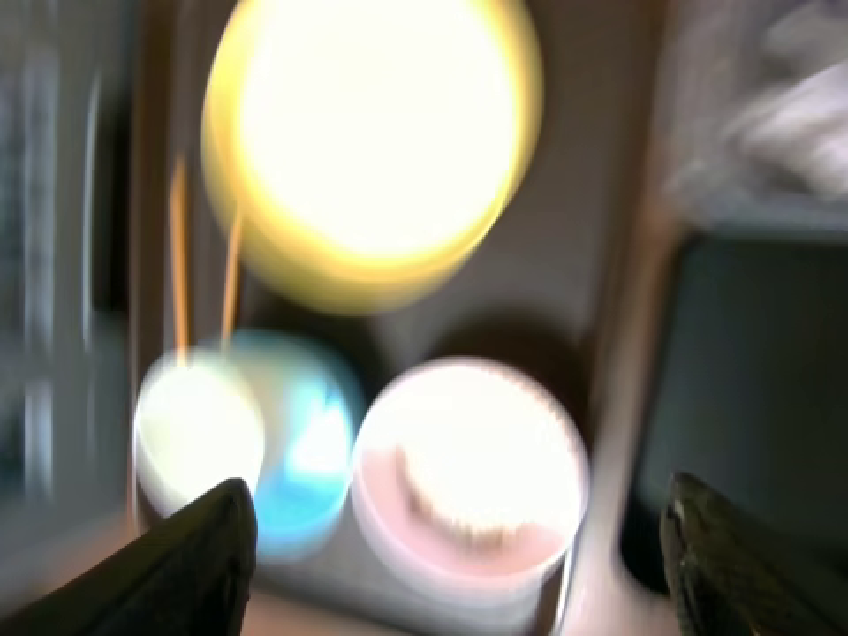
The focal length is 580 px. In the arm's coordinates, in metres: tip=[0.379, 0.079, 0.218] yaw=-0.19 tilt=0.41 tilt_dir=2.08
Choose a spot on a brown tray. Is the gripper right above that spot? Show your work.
Brown tray: at (520, 310)
Spot straight below the gripper: (561, 330)
Error right in the image ≈ -0.022 m
Error up in the image ≈ 0.010 m
Image right, in the arm's axes = (cos(yaw), sin(yaw)) = (cos(-0.19), sin(-0.19)) = (0.982, -0.189)
Image up, in the arm's axes = (-sin(yaw), cos(yaw)) = (0.189, 0.982)
Move = error right * image right + error up * image up = -0.022 * (0.982, -0.189) + 0.010 * (0.189, 0.982) = (-0.020, 0.014) m
New position = tip + move = (0.379, 0.079) + (-0.020, 0.014) = (0.359, 0.093) m
Distance to move = sqrt((-0.020)^2 + 0.014^2) = 0.024 m
Lined up (within 0.02 m)? 0.024 >= 0.02, so no
